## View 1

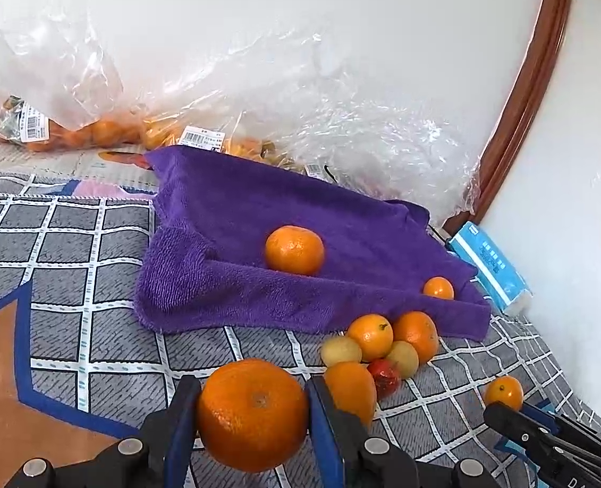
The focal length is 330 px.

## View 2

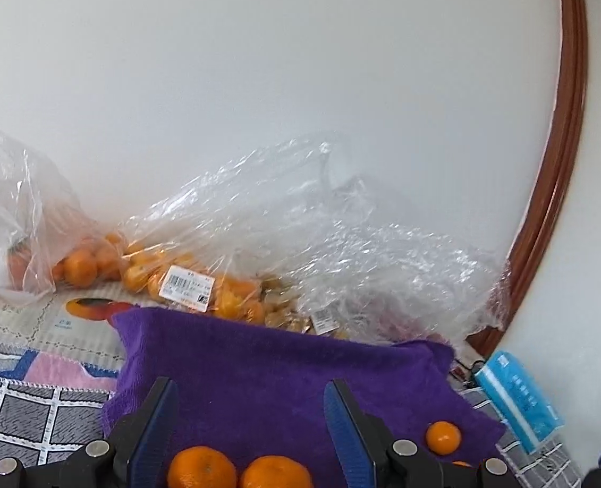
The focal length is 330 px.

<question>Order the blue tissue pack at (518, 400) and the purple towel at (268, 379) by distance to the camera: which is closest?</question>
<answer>purple towel</answer>
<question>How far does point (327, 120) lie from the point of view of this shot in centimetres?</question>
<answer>42.4</answer>
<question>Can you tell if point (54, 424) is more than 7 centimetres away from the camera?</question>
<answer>Yes</answer>
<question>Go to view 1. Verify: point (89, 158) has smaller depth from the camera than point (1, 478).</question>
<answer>No</answer>
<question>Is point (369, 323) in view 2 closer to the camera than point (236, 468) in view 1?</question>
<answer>No</answer>
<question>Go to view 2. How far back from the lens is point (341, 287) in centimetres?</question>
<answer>36.6</answer>
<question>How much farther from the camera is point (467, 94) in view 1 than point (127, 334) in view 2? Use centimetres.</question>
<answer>37.4</answer>
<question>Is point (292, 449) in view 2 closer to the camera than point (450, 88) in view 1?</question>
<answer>Yes</answer>
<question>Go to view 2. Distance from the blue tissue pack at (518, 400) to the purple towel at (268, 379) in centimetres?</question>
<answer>35.2</answer>
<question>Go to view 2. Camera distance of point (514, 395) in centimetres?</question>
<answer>34.9</answer>
